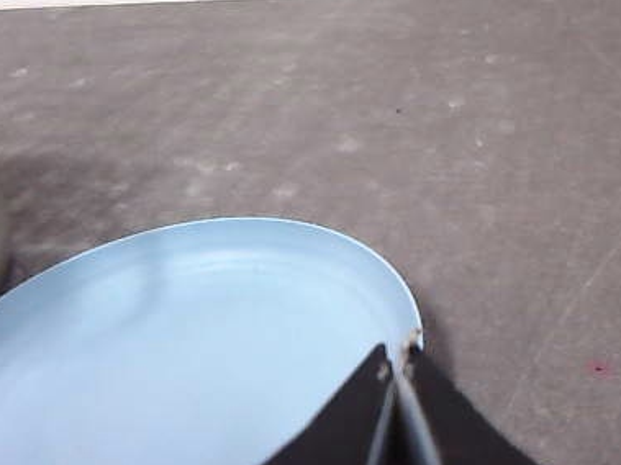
Left or right of the claw is the blue plate seen at <138, 372>? -> Left
After going 20 cm forward, am I still short of the blue plate seen at <138, 372>? True or false? -> False
